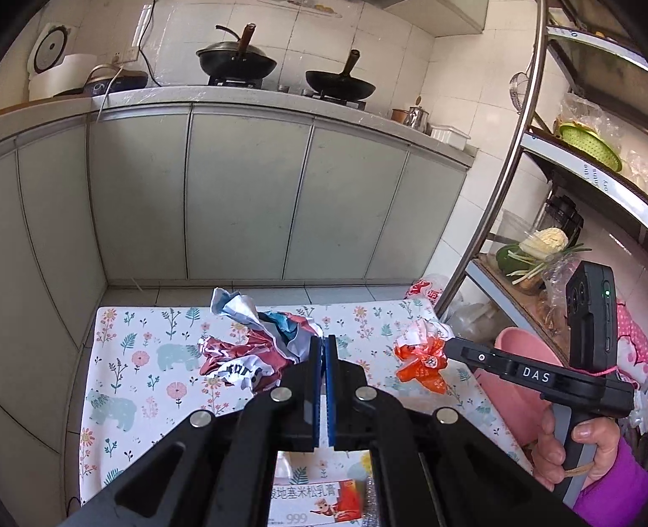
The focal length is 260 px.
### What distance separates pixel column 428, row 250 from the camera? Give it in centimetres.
Along the camera's viewing axis, pixel column 428, row 250 is 126.7 cm out.

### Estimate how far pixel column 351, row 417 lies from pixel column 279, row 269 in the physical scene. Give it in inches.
Pixel column 279, row 269 and pixel column 351, row 417 are 39.7 in apart.

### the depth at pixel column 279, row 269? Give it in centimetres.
Pixel column 279, row 269 appears at a camera distance of 105.9 cm.

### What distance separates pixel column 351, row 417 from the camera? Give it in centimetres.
Pixel column 351, row 417 has a depth from the camera of 6.9 cm.

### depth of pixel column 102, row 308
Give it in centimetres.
The camera sees pixel column 102, row 308 at a depth of 24.6 cm.

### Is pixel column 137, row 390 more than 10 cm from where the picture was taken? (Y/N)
Y

